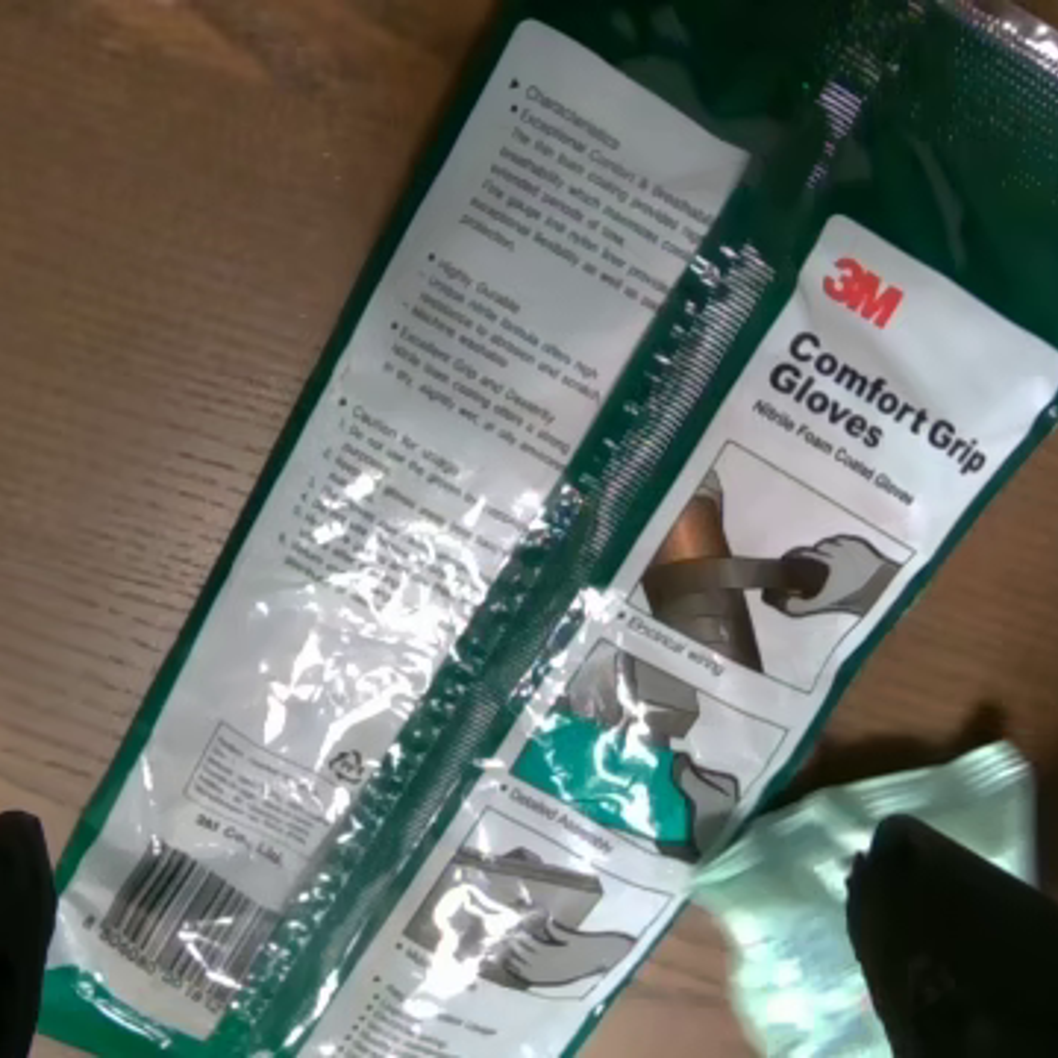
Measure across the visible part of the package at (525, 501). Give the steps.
Real size ≈ 13.1 cm
Edge pixels: (330, 349), (815, 727)
Apparent size = √((815 - 330)² + (727 - 349)²) = 615 px
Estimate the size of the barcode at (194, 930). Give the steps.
Real size ≈ 3.8 cm
Edge pixels: (122, 884), (248, 965)
Apparent size = √((248 - 122)² + (965 - 884)²) = 150 px
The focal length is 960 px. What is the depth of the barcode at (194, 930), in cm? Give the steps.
Distance from the camera = focal length × real size / apparent size = 960 × 3.8 / 150 = 24.3 cm
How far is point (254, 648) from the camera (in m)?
0.221
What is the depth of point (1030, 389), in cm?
18.6
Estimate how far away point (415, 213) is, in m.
0.192
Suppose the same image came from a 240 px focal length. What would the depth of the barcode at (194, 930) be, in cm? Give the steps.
Distance from the camera = focal length × real size / apparent size = 240 × 3.8 / 150 = 6.1 cm
